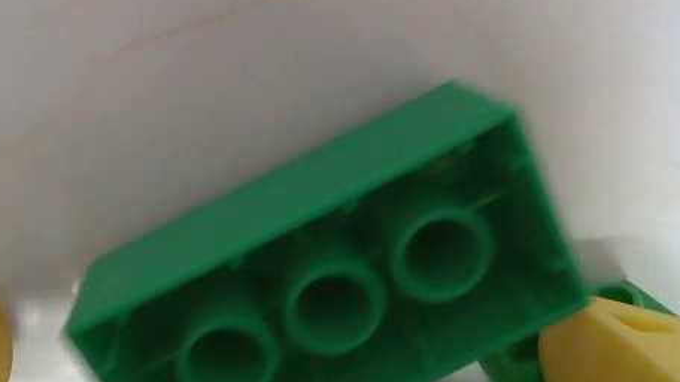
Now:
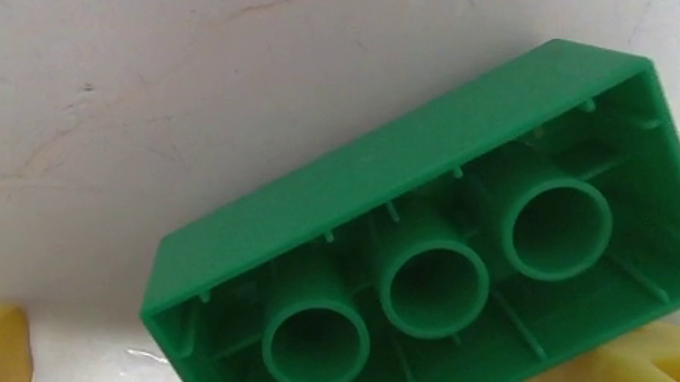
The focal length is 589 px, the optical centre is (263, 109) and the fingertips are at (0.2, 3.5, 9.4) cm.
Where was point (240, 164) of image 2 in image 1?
[149, 189]
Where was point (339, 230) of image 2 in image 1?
[245, 258]
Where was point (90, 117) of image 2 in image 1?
out of view
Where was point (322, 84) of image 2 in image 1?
[217, 110]
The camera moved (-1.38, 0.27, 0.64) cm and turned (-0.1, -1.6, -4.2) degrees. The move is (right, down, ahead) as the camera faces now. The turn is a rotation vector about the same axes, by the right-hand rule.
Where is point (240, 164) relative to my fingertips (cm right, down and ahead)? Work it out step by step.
Same point in image 1: (149, 189)
Lens distortion: small
Without the rotation = (149, 189) rotated by (0.1, 1.6, 4.2) degrees = (161, 180)
Parallax in x = 161 - 240 = -79 px
Pixels from centre = 161 - 263 = -102 px
Depth = (focal length * move right - pixels from centre * move ahead) / parallax = (589 * (-1.38) - (-102) * 0.64) / (-79) = (-812.82 - (-65.28)) / (-79) = -747.54 / (-79) = 9.5 cm
Right of the camera = (x - centre x) * depth / focal length = (240 - 263) * 9.5 / 589 = -0.4 cm
Down from the camera = (y - centre y) * depth / focal length = (164 - 109) * 9.5 / 589 = 0.9 cm
Offset = (right, down, depth) - fingertips = (-0.4, 0.9, 9.5) - (0.2, 3.5, 9.4) = (-0.6, -2.6, 0.1) cm
Would the fingertips close on that exact spot? no
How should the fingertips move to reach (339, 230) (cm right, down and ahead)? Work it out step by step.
Same point in image 1: (245, 258)
Lens distortion: small
Without the rotation = (245, 258) rotated by (0.1, 1.6, 4.2) degrees = (251, 256)
Parallax in x = 251 - 339 = -88 px
Pixels from centre = 251 - 263 = -12 px
Depth = (focal length * move right - pixels from centre * move ahead) / parallax = (589 * (-1.38) - (-12) * 0.64) / (-88) = (-812.82 - (-7.68)) / (-88) = -805.14 / (-88) = 9.1 cm
Right of the camera = (x - centre x) * depth / focal length = (339 - 263) * 9.1 / 589 = 1.2 cm
Down from the camera = (y - centre y) * depth / focal length = (230 - 109) * 9.1 / 589 = 1.9 cm
Offset = (right, down, depth) - fingertips = (1.2, 1.9, 9.1) - (0.2, 3.5, 9.4) = (1.0, -1.6, -0.3) cm
Would the fingertips close on that exact spot? maybe
